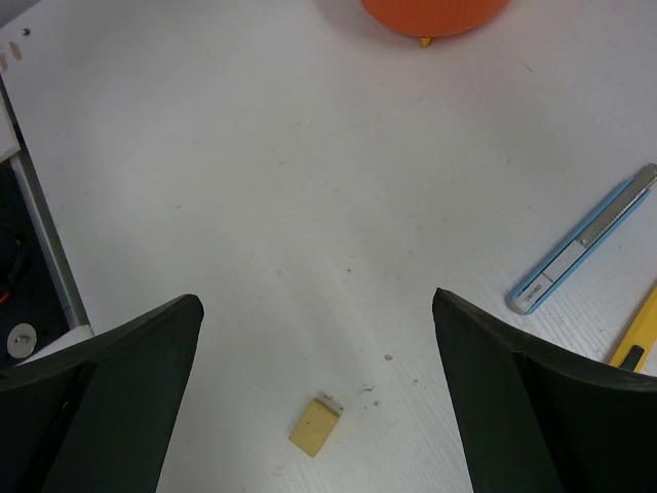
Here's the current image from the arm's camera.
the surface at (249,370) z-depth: 30.9 cm.
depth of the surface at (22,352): 34.3 cm.
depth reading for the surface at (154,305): 33.9 cm.
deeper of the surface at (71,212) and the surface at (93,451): The surface at (71,212).
